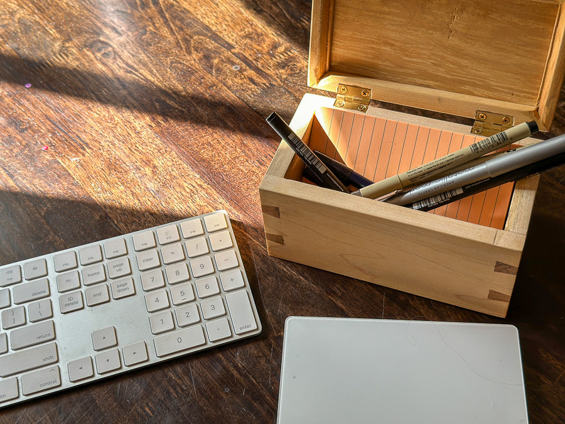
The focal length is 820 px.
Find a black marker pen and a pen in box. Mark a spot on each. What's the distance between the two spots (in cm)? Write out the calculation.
Black marker pen: at (306, 155), depth: about 57.3 cm
Pen in box: at (448, 161), depth: about 55.9 cm
Offset in the image plane: about 9.7 cm
Depth offset = 57.3 - 55.9 = 1.4 cm
Straight-line distance = sqrt(offset in the image plane^2 + depth offset^2) = sqrt(9.7^2 + 1.4^2) = 9.8 cm
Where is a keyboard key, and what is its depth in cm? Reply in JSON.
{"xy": [179, 340], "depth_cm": 56.8}
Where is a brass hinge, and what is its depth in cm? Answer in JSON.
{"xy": [491, 123], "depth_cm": 58.8}
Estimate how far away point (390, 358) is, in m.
0.55
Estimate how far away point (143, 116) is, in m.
0.70
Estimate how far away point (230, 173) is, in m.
0.66
